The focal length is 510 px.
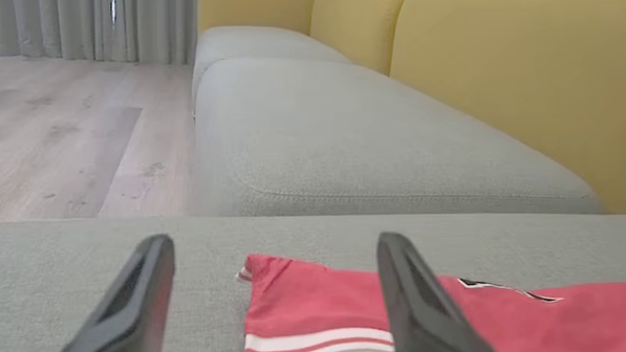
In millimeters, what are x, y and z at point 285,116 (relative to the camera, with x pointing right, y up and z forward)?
(-47, 97, 853)

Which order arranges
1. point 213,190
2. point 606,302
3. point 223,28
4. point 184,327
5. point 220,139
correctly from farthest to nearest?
1. point 223,28
2. point 220,139
3. point 213,190
4. point 606,302
5. point 184,327

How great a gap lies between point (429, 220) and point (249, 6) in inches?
96.74

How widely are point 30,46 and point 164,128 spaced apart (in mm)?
1965

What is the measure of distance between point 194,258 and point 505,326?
0.207 meters

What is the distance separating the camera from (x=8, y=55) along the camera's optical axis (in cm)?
332.2

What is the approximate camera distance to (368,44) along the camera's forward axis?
189.4cm

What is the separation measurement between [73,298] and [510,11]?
104.7 cm

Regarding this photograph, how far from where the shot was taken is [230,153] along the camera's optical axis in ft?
2.449

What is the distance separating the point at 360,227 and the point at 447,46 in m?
1.010

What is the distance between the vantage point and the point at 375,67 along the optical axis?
180.9 cm

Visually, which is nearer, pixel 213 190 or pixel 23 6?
pixel 213 190

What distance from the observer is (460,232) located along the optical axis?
453 millimetres

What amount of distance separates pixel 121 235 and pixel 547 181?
1.932ft

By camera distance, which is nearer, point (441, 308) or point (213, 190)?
point (441, 308)

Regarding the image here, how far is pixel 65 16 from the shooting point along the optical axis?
3.335 m

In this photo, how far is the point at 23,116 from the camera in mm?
2020

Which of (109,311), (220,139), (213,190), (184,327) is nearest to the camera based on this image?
(109,311)

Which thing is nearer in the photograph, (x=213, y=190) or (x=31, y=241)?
(x=31, y=241)

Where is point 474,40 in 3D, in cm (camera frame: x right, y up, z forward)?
(36.5, 30.8, 122.1)

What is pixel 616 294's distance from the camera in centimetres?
32.5

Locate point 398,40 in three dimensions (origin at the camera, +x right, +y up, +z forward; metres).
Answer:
(0.265, 0.424, 1.664)

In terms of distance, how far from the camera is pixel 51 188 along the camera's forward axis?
138.6 cm
